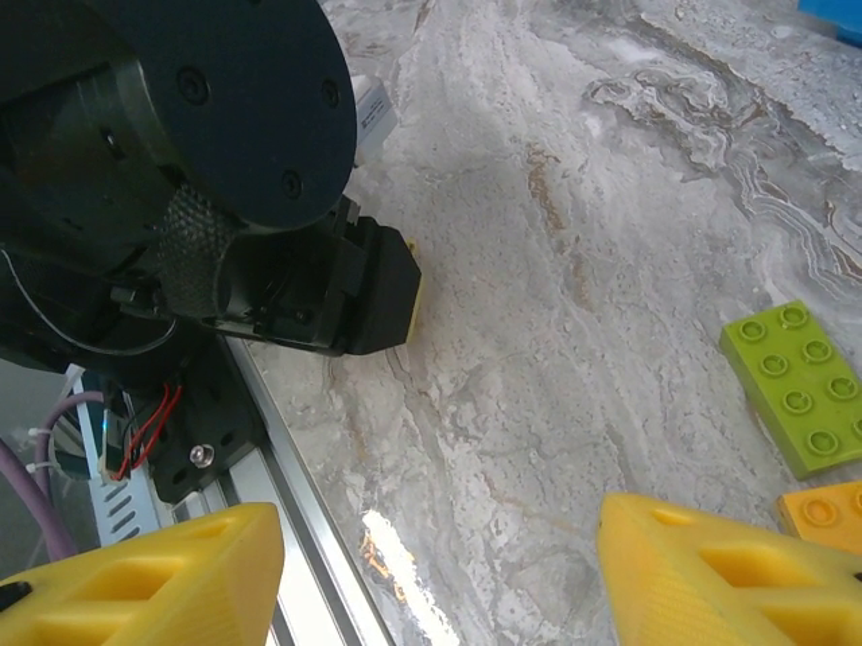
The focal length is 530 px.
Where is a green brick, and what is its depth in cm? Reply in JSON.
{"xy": [798, 385], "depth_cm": 20.0}
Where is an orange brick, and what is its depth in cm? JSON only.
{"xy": [824, 514], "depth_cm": 18.0}
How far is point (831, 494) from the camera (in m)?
0.182
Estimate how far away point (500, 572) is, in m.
0.224
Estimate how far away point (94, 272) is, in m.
0.161
